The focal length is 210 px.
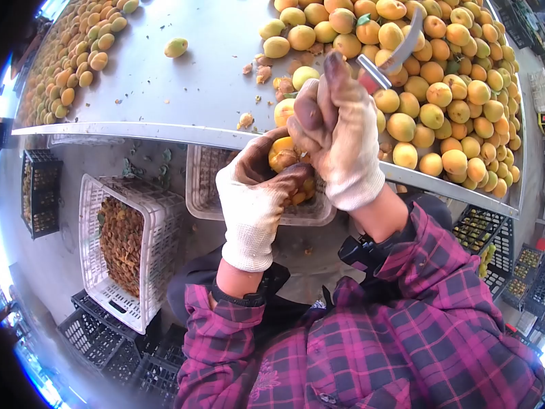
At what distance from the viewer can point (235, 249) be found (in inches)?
8.25

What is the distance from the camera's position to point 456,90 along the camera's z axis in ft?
0.719

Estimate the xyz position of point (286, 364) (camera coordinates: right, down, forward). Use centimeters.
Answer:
(1.0, 20.3, 21.0)

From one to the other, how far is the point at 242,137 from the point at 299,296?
716 mm

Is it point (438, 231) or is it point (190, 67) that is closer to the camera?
point (438, 231)

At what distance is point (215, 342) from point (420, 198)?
36.5 centimetres

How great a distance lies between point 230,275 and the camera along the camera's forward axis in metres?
0.217

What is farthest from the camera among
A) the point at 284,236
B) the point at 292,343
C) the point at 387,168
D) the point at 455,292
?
the point at 284,236

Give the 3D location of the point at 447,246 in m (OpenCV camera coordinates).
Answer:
(0.209, 0.054, 0.184)

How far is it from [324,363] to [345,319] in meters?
0.087

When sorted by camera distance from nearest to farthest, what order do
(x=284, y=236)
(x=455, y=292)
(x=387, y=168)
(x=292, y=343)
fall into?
(x=455, y=292)
(x=292, y=343)
(x=387, y=168)
(x=284, y=236)

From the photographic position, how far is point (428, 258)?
18.7 centimetres

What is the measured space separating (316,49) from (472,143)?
0.358 metres

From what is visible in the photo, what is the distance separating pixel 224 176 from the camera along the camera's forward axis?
21.0 centimetres

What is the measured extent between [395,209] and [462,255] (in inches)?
5.06

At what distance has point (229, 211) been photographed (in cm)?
21.2

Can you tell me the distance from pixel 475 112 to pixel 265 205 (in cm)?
44.0

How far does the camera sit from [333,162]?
179 mm

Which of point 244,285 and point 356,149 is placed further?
point 244,285

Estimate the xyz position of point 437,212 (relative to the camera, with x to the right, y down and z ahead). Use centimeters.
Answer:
(23.8, 1.4, 23.5)

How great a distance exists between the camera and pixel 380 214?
187 millimetres

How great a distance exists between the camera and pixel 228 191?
0.688ft
